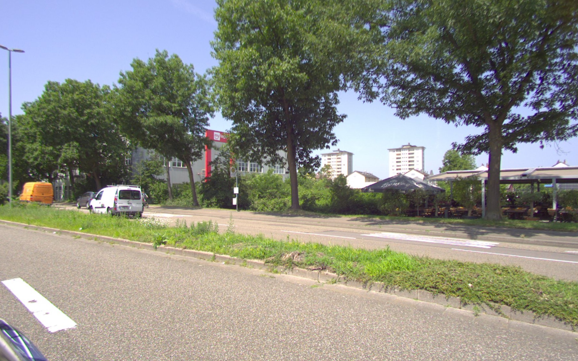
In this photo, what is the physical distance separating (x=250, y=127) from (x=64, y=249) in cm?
1476

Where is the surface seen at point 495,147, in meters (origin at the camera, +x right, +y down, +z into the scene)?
(9.22, -1.42, 14.80)

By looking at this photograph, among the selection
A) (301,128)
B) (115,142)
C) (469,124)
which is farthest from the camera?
(115,142)

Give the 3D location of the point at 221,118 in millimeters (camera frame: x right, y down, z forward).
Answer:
(-4020, -3575, 19382)

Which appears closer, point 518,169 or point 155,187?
point 518,169

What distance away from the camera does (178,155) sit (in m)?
28.6

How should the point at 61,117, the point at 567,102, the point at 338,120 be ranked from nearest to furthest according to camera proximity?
the point at 567,102 < the point at 338,120 < the point at 61,117

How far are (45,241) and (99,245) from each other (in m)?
2.21

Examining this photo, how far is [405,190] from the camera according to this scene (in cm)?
2145

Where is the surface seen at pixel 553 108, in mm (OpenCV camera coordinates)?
(11436, -3048, 14416)

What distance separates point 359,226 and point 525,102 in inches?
355

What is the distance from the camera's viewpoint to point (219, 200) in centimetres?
3876

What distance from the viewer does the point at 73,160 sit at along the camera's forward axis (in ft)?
126

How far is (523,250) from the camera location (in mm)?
9098

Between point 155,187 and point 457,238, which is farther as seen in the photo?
point 155,187

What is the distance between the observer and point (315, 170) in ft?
82.3

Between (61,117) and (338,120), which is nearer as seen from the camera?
(338,120)

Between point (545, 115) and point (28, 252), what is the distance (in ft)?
62.5

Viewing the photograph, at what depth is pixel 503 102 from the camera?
1338 centimetres

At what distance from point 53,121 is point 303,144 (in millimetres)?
34044

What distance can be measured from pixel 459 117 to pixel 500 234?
7690mm

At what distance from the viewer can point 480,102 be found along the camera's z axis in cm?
1688

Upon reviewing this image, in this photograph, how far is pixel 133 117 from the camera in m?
28.7
